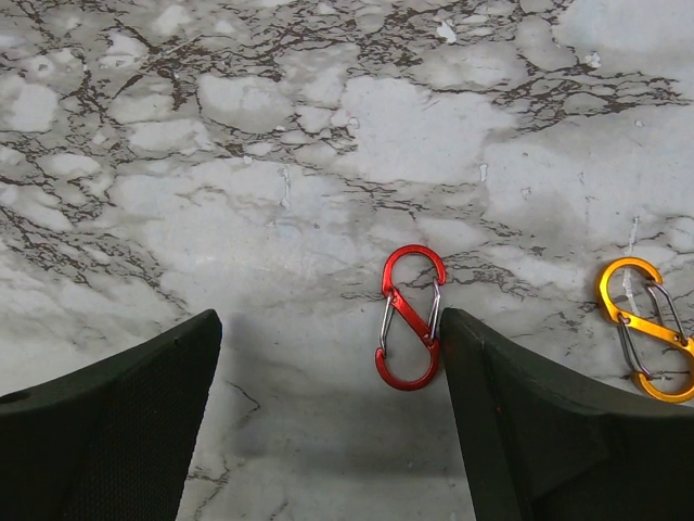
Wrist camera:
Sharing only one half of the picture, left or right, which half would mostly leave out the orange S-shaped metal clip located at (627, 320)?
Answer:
Left.
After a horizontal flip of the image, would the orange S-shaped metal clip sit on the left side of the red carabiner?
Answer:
Yes.
